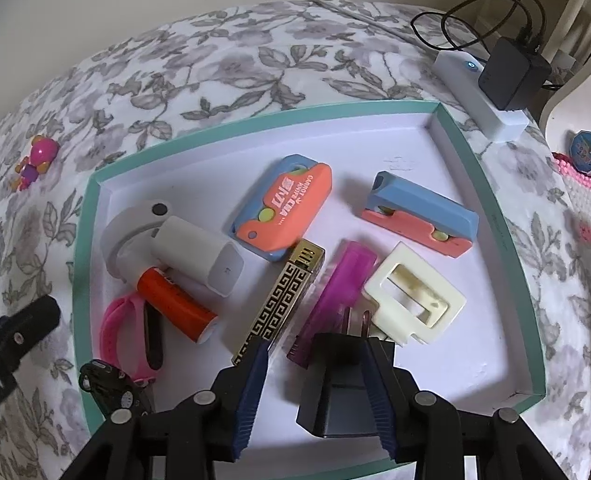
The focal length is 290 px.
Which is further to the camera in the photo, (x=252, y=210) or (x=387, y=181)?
(x=252, y=210)

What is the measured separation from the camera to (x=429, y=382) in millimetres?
147

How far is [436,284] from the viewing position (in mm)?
139

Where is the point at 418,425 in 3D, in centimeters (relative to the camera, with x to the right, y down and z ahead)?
(3.3, 5.0, 6.1)

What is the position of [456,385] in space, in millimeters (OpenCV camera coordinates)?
(102, 90, 144)

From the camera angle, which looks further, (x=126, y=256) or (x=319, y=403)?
(x=126, y=256)

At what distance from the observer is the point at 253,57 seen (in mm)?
273

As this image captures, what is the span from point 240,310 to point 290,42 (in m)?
0.301

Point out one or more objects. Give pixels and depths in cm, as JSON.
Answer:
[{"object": "black charger", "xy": [339, 401], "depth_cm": 11.3}, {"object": "small black car", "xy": [107, 382], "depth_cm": 11.2}, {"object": "tray", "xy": [81, 266], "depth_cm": 16.9}]

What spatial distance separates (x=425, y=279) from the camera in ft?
0.461

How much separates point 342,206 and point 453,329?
0.365ft

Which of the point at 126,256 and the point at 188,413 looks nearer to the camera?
the point at 188,413

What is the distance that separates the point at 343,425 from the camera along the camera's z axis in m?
0.109

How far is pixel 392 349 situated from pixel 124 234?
161 millimetres

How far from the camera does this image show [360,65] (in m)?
0.258

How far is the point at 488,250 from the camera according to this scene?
0.170 metres

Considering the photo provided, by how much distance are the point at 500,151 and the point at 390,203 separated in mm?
164

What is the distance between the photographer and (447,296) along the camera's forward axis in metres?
0.136
